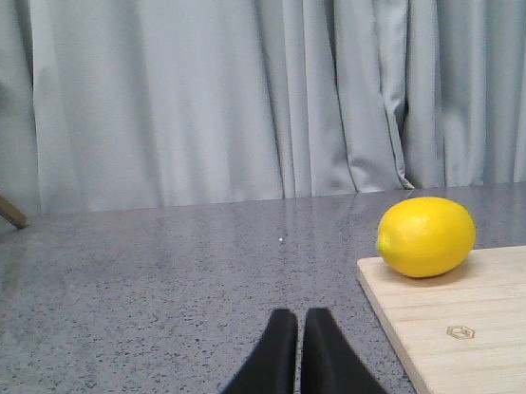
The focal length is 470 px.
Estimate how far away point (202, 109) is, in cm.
71.1
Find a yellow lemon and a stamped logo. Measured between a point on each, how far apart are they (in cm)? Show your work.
Yellow lemon: at (426, 234), depth ≈ 35.2 cm
Stamped logo: at (456, 331), depth ≈ 30.3 cm
Offset across the image ≈ 6.0 cm
Depth offset = 35.2 − 30.3 = 4.9 cm
Straight-line distance = √(offset across the image² + depth offset²) = √(6.0² + 4.9²) = 7.7 cm
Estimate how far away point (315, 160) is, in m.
0.73
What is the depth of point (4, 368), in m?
0.33
